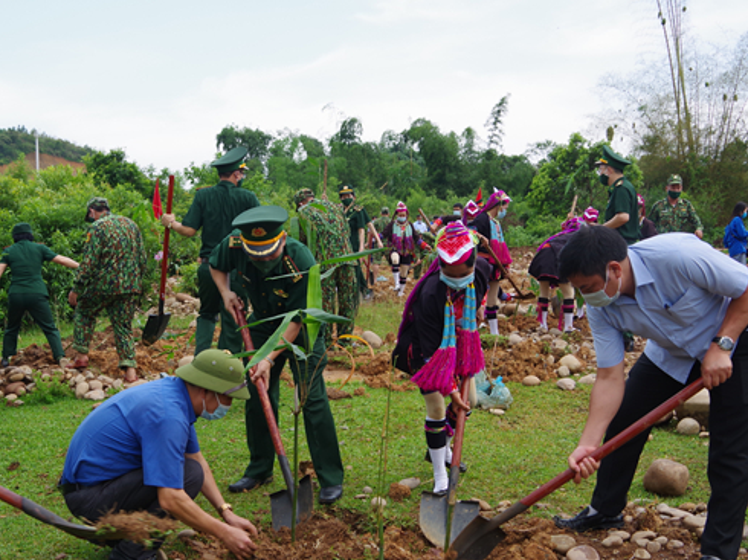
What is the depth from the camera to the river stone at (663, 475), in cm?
436.3
